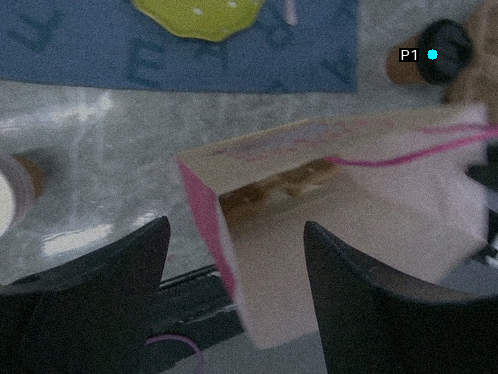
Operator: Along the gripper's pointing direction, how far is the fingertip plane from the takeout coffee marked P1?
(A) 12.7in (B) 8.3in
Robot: (A) 12.7in
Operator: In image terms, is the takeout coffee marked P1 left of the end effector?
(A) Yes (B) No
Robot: (B) No
